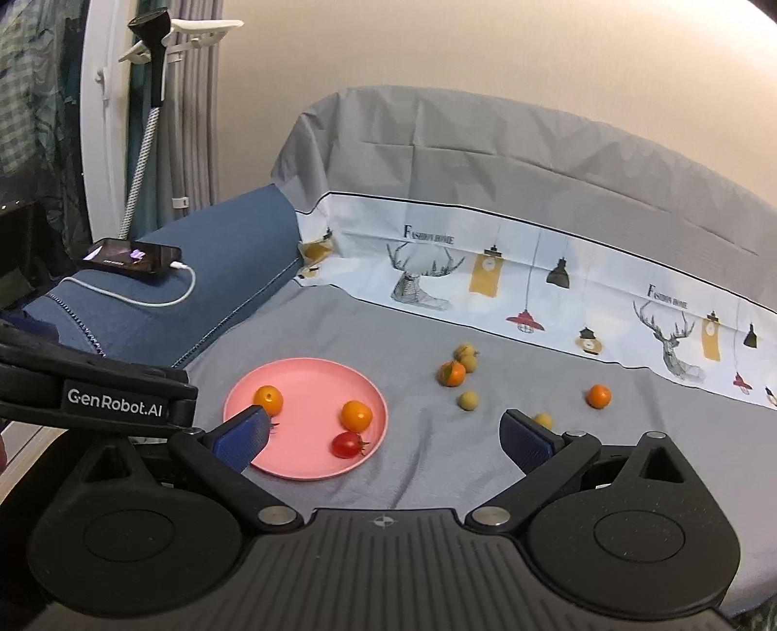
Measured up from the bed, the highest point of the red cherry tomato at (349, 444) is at 1 inch.
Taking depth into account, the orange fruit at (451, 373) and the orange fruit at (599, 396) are 10 inches apart.
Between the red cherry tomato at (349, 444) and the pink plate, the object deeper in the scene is the pink plate.
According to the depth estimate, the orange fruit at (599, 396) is 19 inches from the camera.
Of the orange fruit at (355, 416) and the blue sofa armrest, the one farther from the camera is the blue sofa armrest.
